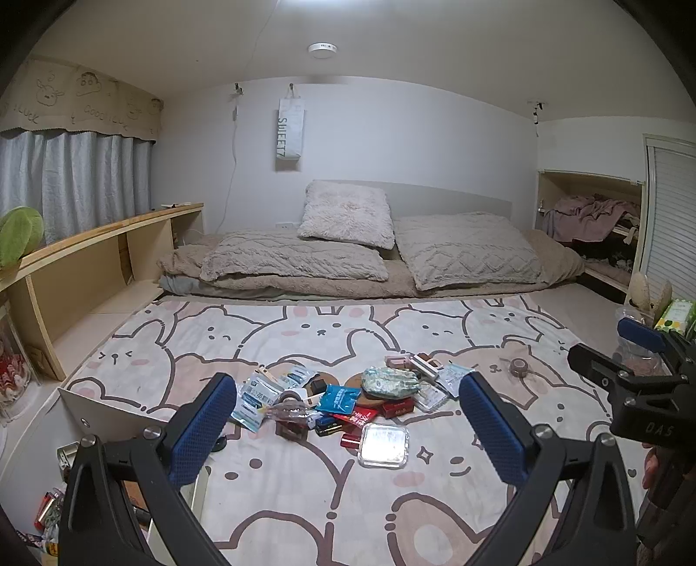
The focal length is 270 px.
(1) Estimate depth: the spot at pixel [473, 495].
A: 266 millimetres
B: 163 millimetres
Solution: A
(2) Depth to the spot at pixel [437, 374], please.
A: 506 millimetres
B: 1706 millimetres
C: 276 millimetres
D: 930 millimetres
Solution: A
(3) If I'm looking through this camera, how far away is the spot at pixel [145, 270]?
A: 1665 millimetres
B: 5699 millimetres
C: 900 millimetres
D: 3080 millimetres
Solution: C
